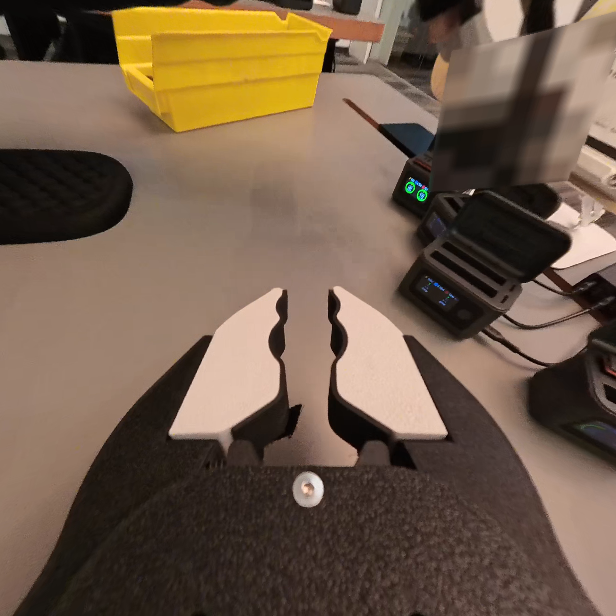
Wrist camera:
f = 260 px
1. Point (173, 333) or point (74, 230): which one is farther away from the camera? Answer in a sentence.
Comparing point (74, 230) and point (173, 333), the more distant object is point (74, 230).
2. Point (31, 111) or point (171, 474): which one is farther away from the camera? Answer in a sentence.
Comparing point (171, 474) and point (31, 111), the more distant object is point (31, 111).
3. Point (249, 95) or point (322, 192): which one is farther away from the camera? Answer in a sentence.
Comparing point (322, 192) and point (249, 95), the more distant object is point (249, 95).
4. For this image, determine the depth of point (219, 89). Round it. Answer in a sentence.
The distance from the camera to point (219, 89) is 14 inches.
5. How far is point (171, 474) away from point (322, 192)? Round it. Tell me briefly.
Straight-line distance, point (171, 474) to point (322, 192): 13 inches.
